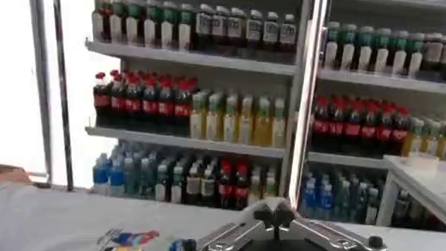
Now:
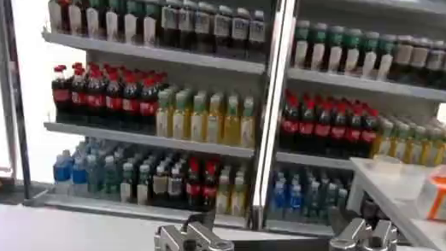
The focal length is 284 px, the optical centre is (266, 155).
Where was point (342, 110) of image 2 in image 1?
[371, 109]
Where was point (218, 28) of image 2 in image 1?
[250, 32]
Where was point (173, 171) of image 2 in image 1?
[206, 172]
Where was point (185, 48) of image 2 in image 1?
[218, 52]
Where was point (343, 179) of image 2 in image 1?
[373, 179]
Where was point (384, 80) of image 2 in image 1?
[414, 78]
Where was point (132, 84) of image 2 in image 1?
[166, 88]
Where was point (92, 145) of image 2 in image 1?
[127, 149]
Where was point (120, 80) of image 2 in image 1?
[155, 85]
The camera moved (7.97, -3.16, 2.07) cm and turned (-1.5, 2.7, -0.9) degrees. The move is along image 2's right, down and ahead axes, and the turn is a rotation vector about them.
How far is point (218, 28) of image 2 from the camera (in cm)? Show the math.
Match in image 1: (250, 32)
Lens distortion: small
Without the rotation = (250, 32) rotated by (1.5, -2.7, 0.9) degrees = (238, 22)
Shift in x = 238 − 218 = 20 px
Pixels from centre = 238 − 266 = -28 px
Depth = (focal length × move right − pixels from centre × move ahead) / shift = (284 × 7.97 − (-28) × 2.07) / 20 = (2263.48 − (-57.96)) / 20 = 2321.44 / 20 = 116.1 cm
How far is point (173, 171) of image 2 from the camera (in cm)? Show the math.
Match in image 1: (206, 172)
Lens distortion: small
Without the rotation = (206, 172) rotated by (1.5, -2.7, 0.9) degrees = (192, 164)
Shift in x = 192 − 173 = 19 px
Pixels from centre = 192 − 266 = -74 px
Depth = (focal length × move right − pixels from centre × move ahead) / shift = (284 × 7.97 − (-74) × 2.07) / 19 = (2263.48 − (-153.18)) / 19 = 2416.66 / 19 = 127.2 cm
